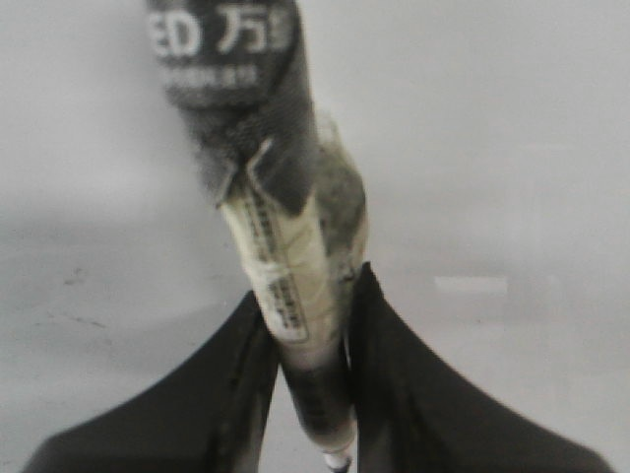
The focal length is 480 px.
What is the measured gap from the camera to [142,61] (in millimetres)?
90

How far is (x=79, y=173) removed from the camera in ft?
0.335

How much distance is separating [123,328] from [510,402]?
0.373ft

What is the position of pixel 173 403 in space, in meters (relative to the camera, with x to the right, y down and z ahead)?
(-0.021, 0.027, 0.071)

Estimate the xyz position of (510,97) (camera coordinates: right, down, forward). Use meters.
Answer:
(0.038, -0.023, 0.096)

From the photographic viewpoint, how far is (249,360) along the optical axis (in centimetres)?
8.7

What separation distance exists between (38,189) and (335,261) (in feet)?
0.213

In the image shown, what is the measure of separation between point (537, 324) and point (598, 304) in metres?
0.016

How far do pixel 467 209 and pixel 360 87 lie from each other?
38 millimetres

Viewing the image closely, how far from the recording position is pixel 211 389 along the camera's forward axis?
0.075 m

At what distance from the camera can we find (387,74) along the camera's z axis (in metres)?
0.093

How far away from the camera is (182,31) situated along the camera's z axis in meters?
0.064

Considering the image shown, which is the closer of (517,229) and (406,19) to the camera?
(406,19)

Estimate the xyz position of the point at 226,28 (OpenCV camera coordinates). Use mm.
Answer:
(-12, -25, 64)

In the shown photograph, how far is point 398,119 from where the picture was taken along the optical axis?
3.85 inches

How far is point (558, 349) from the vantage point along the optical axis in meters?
0.135

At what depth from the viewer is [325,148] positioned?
3.71 inches

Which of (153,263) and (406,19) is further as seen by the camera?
(153,263)

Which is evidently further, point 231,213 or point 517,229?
point 517,229

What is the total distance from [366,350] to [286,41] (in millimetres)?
63

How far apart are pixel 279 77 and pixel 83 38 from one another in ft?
0.140
